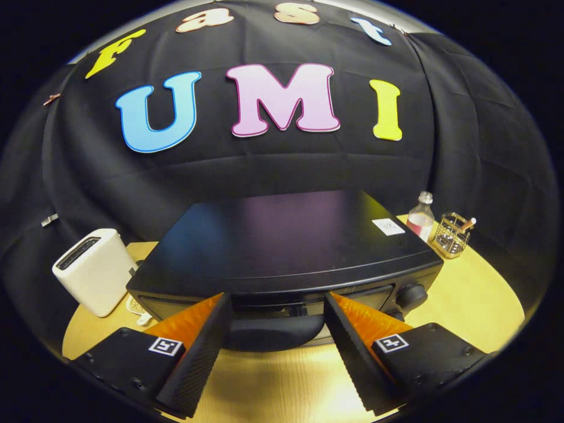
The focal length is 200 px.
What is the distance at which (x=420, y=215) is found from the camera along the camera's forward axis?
335 mm

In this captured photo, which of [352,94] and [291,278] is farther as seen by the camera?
[352,94]

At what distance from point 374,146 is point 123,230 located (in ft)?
3.458

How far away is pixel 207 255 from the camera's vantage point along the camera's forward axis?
0.568 feet

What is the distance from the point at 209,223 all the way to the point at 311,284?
158 millimetres

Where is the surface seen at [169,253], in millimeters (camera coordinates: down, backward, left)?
(49, -177, 117)

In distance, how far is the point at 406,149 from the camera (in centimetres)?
68.7

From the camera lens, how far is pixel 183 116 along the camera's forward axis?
48.6 cm

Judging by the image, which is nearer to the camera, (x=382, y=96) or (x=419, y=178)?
(x=382, y=96)

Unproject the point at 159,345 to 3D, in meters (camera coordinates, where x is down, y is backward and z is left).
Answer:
(0.068, -0.053, 0.054)

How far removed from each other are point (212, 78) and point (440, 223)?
33.27 inches

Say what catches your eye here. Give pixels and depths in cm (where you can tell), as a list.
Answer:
- white toaster-like box (93,269)
- black toaster oven (281,236): 19.7 cm
- light wooden table (275,380)
- round knob (411,295): 14.2 cm
- wire basket (451,235)

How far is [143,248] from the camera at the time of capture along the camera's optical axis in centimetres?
56.6

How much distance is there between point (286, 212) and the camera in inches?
9.89

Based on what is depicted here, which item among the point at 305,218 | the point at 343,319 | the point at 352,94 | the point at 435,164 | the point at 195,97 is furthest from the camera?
the point at 435,164

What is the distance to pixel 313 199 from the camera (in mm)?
286

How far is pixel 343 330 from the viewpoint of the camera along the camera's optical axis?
0.286ft

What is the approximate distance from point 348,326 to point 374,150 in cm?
74.3
